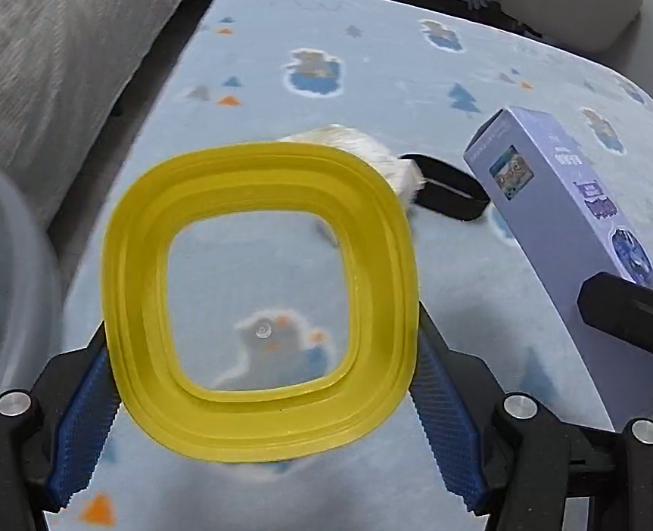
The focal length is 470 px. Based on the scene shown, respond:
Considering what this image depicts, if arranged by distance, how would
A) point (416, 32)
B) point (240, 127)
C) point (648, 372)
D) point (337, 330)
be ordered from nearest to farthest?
point (648, 372)
point (337, 330)
point (240, 127)
point (416, 32)

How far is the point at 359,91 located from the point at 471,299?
0.716ft

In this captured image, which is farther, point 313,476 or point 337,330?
point 337,330

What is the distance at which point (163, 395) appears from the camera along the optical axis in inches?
3.96

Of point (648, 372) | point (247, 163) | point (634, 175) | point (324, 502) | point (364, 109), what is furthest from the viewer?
point (634, 175)

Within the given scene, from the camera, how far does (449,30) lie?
540 mm

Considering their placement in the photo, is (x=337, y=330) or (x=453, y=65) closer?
(x=337, y=330)

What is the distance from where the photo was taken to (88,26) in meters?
0.611

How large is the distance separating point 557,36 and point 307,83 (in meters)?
0.836

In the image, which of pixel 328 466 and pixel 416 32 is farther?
pixel 416 32

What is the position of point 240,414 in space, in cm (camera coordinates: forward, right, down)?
(10.7, -2.0, 3.6)

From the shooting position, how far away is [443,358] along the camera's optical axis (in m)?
0.097

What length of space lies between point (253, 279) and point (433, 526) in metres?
0.158

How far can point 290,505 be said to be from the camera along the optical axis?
7.19 inches

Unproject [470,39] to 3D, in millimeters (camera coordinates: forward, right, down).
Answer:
(533, 195, -283)

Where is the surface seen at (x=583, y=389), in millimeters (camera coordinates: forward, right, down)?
(247, 157, 79)

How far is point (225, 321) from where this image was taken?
23.1 cm

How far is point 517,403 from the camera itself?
0.262 ft

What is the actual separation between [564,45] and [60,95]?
3.458ft

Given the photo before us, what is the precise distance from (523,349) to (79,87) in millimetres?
719

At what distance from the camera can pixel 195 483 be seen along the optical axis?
179mm

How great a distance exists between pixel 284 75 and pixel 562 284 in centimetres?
31.2

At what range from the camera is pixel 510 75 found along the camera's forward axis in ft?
1.607
